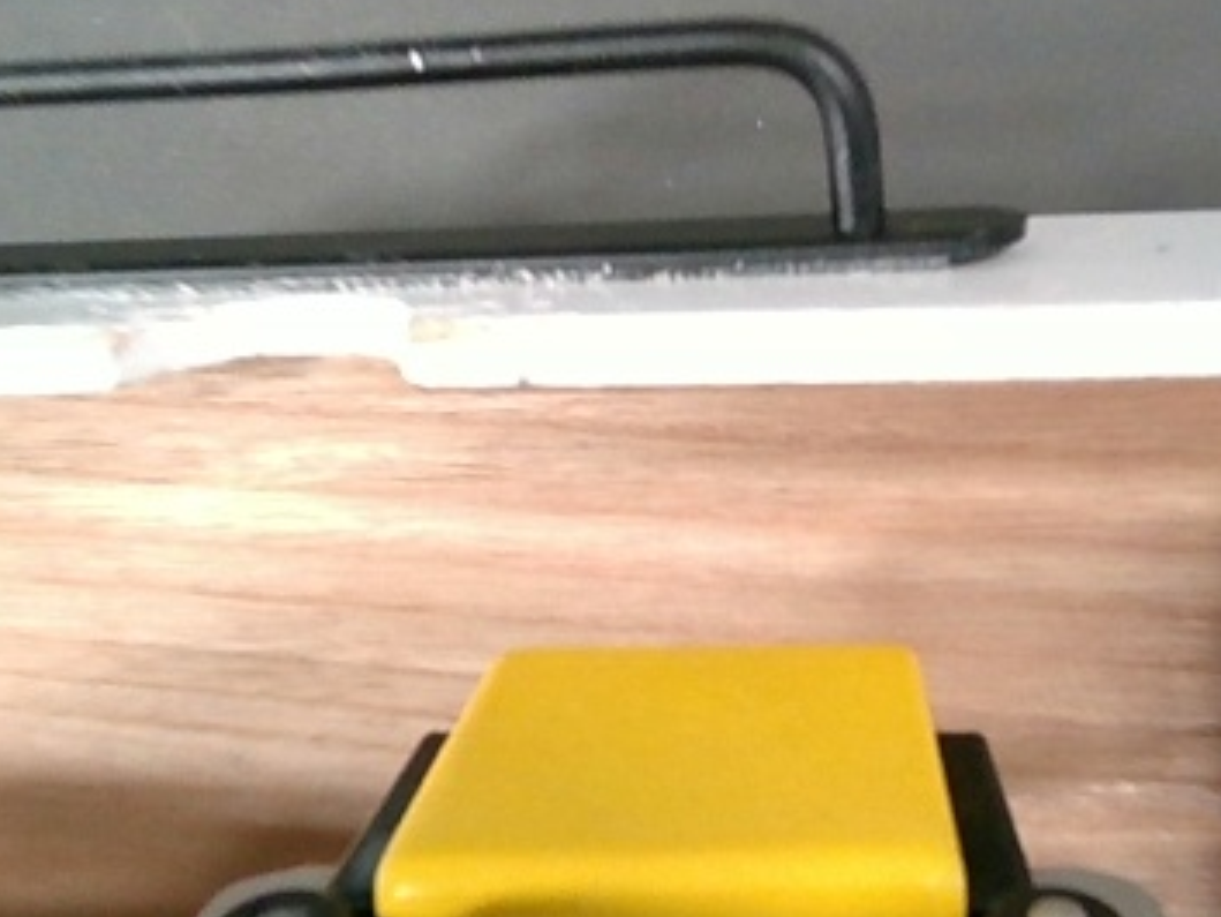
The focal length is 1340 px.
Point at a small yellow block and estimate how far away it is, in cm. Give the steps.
Position in the image: (672, 897)
Edge pixels: (378, 910), (963, 910)
Apparent size = 963 - 378 = 585 px
True size ≈ 5.1 cm
Depth = focal length * true size / apparent size = 1340 * 5.1 / 585 = 11.7 cm
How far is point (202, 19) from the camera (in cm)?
34.6
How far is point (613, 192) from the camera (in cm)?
34.5
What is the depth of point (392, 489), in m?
0.238
